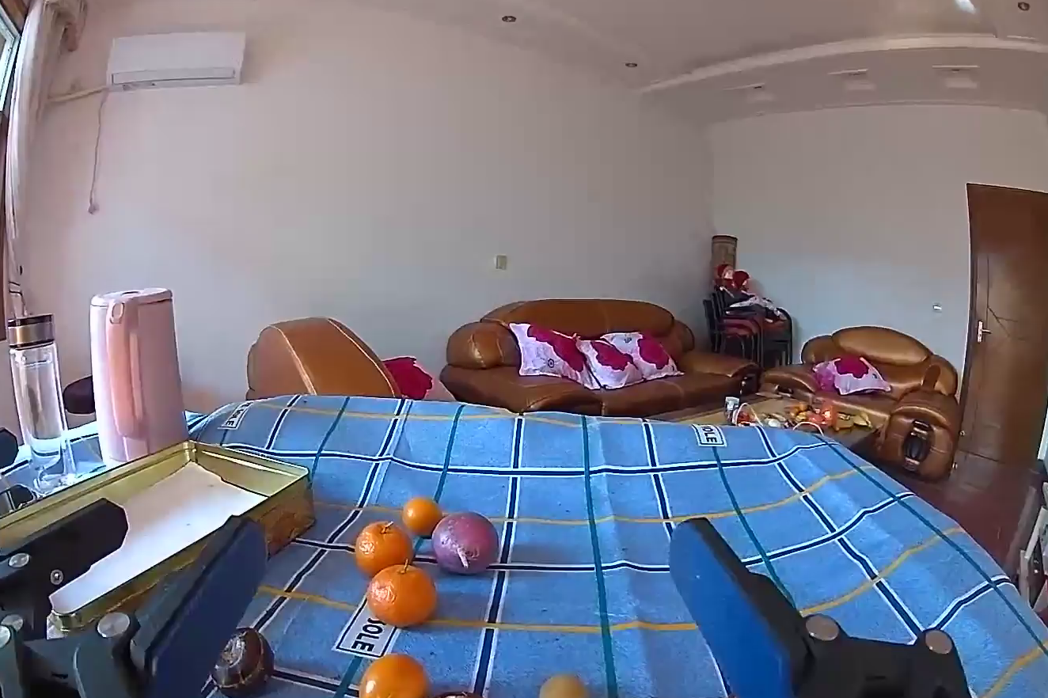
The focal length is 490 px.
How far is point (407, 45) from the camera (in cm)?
252.7
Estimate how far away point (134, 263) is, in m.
2.081
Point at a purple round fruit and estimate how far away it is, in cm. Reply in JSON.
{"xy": [465, 543], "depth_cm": 34.8}
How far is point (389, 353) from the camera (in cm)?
288.0
